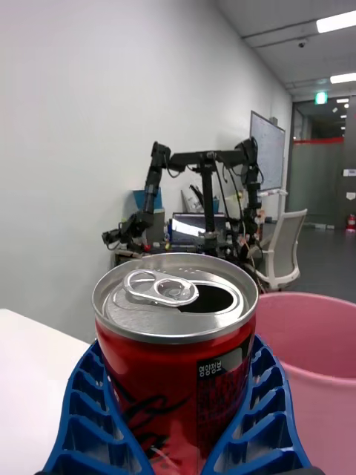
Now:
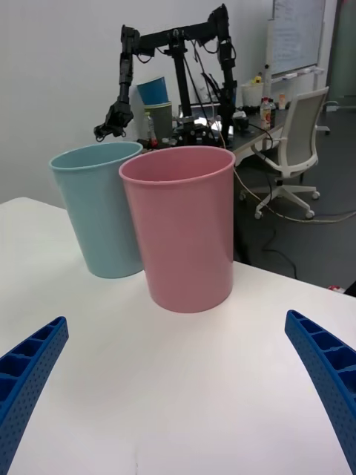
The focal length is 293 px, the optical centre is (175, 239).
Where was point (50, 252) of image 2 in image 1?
[54, 412]
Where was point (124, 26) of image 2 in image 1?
[156, 143]
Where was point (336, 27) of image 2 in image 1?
[289, 161]
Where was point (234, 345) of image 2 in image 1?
out of view
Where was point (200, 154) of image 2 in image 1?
[314, 303]
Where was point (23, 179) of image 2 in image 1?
out of view
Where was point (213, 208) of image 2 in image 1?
out of view
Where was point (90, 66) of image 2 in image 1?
[92, 170]
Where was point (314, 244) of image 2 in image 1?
hidden
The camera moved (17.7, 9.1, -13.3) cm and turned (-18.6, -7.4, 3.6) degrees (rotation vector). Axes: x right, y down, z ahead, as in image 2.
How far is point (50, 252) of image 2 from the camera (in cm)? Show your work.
Same point in image 1: (54, 412)
Lens distortion: small
With the camera's turn undone = (54, 412) rotated by (18.6, 7.4, -3.6) degrees = (115, 302)
Shift in x = 115 - 50 = 65 px
Pixels from centre = 115 - 175 = -60 px
Depth = (focal length × move right - pixels from centre × move ahead) / shift = (293 × 17.7 - (-60) × (-13.3)) / 65 = (5186.1 - 798) / 65 = 4388.1 / 65 = 67.5 cm
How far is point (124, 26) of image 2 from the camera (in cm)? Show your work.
Same point in image 1: (156, 143)
Lens distortion: too large to triangulate
Depth by eye ≈ 87.2 cm
